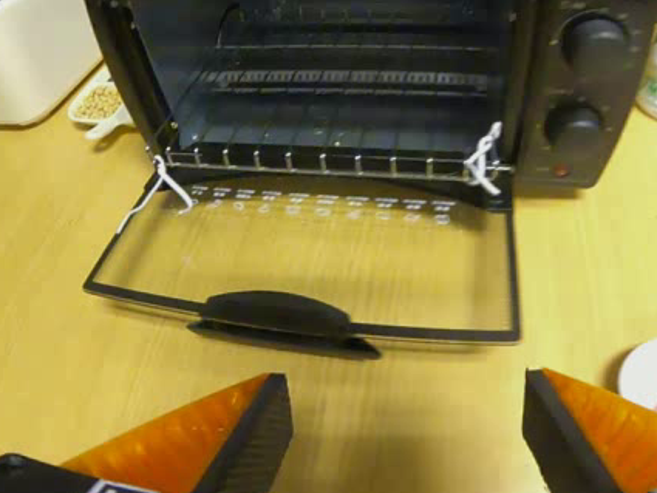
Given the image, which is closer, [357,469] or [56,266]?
[357,469]

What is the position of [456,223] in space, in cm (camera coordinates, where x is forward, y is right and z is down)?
(34.5, 8.9, -1.8)

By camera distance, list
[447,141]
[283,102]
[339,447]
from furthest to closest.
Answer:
[283,102], [447,141], [339,447]

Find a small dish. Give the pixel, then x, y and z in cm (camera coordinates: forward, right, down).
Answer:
(98, 104), at (47.8, -24.9, -16.0)

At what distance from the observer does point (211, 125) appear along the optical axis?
15.80 inches

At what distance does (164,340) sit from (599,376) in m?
0.27

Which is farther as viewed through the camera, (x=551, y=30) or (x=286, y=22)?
(x=286, y=22)

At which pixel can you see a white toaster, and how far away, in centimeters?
(23, 34), 41.8 centimeters

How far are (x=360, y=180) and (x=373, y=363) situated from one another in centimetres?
16.2

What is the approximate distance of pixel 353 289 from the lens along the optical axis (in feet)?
1.08

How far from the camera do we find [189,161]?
34.5 cm

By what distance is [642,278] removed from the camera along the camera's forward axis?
0.958ft

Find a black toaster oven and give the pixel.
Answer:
(401,42)

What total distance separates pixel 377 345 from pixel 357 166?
0.13 metres

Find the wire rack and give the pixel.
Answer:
(323, 110)

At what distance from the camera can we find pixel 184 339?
321 mm

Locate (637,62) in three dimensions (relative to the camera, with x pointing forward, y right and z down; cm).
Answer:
(22.7, 17.2, -11.5)

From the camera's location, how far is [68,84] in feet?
1.69

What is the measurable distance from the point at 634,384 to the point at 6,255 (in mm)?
486

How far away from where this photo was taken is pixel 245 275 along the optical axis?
34.7cm

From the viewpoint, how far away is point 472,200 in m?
0.32
